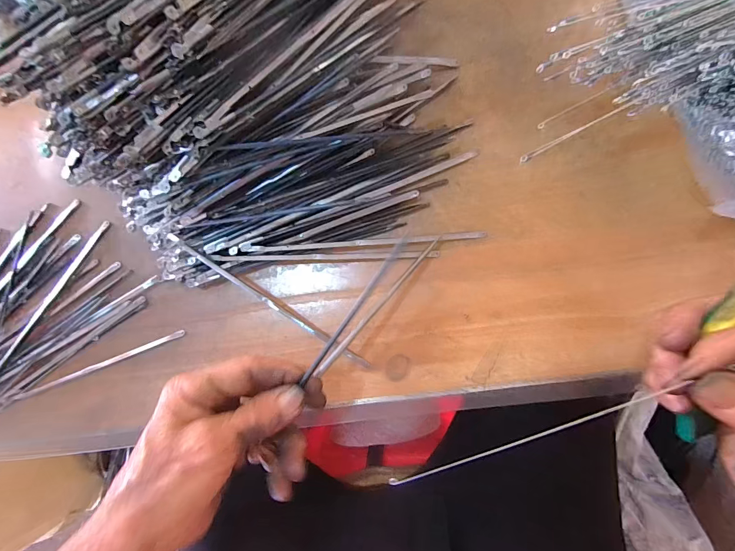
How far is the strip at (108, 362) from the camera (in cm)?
32.2
